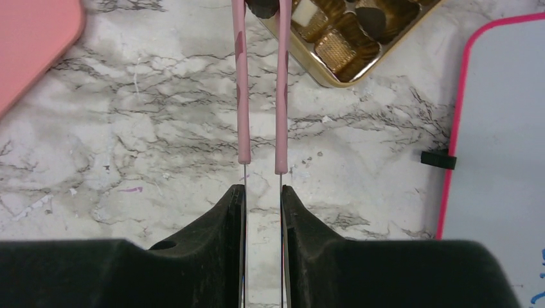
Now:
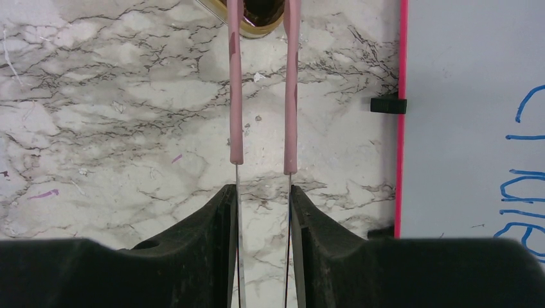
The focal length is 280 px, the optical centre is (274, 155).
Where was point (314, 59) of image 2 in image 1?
[376, 111]
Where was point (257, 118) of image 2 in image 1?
[319, 153]
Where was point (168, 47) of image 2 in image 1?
[257, 85]
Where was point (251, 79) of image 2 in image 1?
[320, 120]
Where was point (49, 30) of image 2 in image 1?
[171, 61]
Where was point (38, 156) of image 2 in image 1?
[135, 158]
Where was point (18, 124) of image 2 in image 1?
[128, 130]
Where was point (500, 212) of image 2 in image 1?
[541, 276]
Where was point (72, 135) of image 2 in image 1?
[165, 144]
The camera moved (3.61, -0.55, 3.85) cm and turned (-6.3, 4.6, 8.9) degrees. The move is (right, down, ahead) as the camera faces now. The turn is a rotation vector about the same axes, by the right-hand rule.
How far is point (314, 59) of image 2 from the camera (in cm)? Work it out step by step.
In image 1: (376, 111)
Lens distortion: small
Corrected for the turn = (376, 111) rotated by (6.3, -4.6, -8.9) degrees = (343, 67)
Disparity in x = 343 − 314 = 29 px
Pixels from centre = 343 − 274 = 69 px
Depth = (focal length × move right − pixels from centre × move ahead) / disparity = (280 × 3.61 − 69 × 3.85) / 29 = (1010.8 − 265.65) / 29 = 745.15 / 29 = 25.7 cm
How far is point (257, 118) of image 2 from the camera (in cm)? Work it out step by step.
In image 1: (319, 153)
Lens distortion: small
Corrected for the turn = (319, 153) rotated by (6.3, -4.6, -8.9) degrees = (293, 117)
Disparity in x = 293 − 257 = 36 px
Pixels from centre = 293 − 274 = 19 px
Depth = (focal length × move right − pixels from centre × move ahead) / disparity = (280 × 3.61 − 19 × 3.85) / 36 = (1010.8 − 73.15) / 36 = 937.65 / 36 = 26.0 cm
